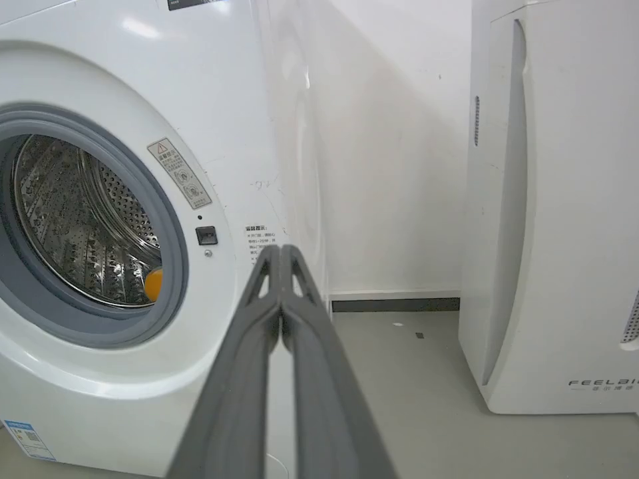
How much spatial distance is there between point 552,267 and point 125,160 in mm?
578

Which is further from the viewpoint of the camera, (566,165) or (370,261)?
(370,261)

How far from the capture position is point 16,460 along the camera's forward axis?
1.962 ft

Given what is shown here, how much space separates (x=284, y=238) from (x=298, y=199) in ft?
0.322

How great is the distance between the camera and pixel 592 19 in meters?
0.387

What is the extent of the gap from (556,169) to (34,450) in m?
1.008

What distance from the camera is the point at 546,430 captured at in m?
0.637

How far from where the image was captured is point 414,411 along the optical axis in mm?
691

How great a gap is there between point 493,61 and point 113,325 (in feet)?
2.242

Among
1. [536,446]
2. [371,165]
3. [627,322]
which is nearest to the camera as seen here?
[627,322]

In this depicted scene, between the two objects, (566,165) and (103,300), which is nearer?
(566,165)

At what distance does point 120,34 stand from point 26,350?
0.514m

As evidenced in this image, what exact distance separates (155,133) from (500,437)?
2.470ft

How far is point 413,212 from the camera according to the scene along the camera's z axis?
0.853 metres

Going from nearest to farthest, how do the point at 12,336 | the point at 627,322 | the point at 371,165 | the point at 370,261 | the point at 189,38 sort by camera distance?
the point at 189,38, the point at 12,336, the point at 627,322, the point at 371,165, the point at 370,261

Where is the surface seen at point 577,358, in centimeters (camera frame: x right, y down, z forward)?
(41.7, 19.3, 57.6)

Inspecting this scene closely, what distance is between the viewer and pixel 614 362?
57.4 centimetres

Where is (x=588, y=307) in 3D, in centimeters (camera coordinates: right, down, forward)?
(39.6, 10.1, 52.7)

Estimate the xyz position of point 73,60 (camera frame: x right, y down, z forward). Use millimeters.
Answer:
(-241, -178, 287)

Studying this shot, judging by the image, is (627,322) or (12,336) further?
(627,322)

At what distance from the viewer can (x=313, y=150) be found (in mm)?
723

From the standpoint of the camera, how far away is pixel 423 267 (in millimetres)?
913

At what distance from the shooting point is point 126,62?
0.275 meters
